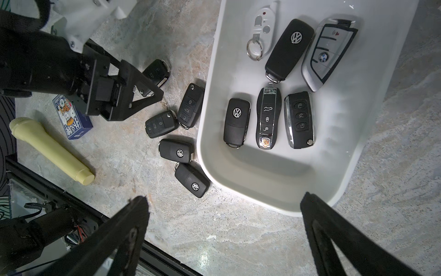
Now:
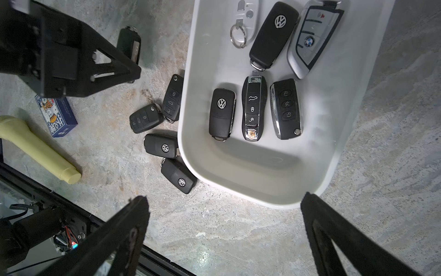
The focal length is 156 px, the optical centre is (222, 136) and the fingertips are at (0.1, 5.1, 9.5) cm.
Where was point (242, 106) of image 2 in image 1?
[256, 116]
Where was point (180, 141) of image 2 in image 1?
[198, 148]
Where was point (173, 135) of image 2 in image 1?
[187, 140]
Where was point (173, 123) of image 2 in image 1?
[187, 129]
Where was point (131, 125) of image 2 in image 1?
[146, 131]
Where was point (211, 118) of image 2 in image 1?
[226, 126]
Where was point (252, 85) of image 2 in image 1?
[267, 96]
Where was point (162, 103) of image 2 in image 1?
[178, 110]
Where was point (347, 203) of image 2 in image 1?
[356, 211]
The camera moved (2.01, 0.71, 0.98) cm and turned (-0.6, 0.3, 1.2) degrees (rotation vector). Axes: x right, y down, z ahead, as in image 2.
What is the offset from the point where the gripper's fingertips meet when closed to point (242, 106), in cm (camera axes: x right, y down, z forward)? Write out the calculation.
Match in image 1: (256, 116)
Lens distortion: small
With the camera's turn undone = (256, 116) rotated by (0.6, -0.3, -1.2) degrees = (255, 114)
Disparity in x = 255 - 242 = 13 px
Pixels from centre = 255 - 222 = 33 px
Depth = (focal length * move right - pixels from centre * move ahead) / disparity = (156 * 2.01 - 33 * 0.98) / 13 = (313.56 - 32.34) / 13 = 281.22 / 13 = 21.6 cm
Right of the camera ~ 2.8 cm
Down from the camera ~ -3.9 cm
Offset = (right, down, depth) - fingertips = (2.8, -3.9, 21.6) - (0.1, 5.1, 9.5) = (2.7, -9.0, 12.1) cm
Would closing now pinch that exact spot? no
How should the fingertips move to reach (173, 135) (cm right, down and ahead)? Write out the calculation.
Match in image 1: (187, 140)
Lens distortion: small
With the camera's turn undone = (187, 140) rotated by (0.6, -0.3, -1.2) degrees = (186, 139)
Disparity in x = 186 - 173 = 13 px
Pixels from centre = 186 - 222 = -36 px
Depth = (focal length * move right - pixels from centre * move ahead) / disparity = (156 * 2.01 - (-36) * 0.98) / 13 = (313.56 - (-35.28)) / 13 = 348.84 / 13 = 26.8 cm
Right of the camera = (x - centre x) * depth / focal length = (173 - 222) * 26.8 / 156 = -8.4 cm
Down from the camera = (y - centre y) * depth / focal length = (135 - 136) * 26.8 / 156 = -0.2 cm
Offset = (right, down, depth) - fingertips = (-8.4, -0.2, 26.8) - (0.1, 5.1, 9.5) = (-8.5, -5.3, 17.3) cm
Would closing now pinch that exact spot? no
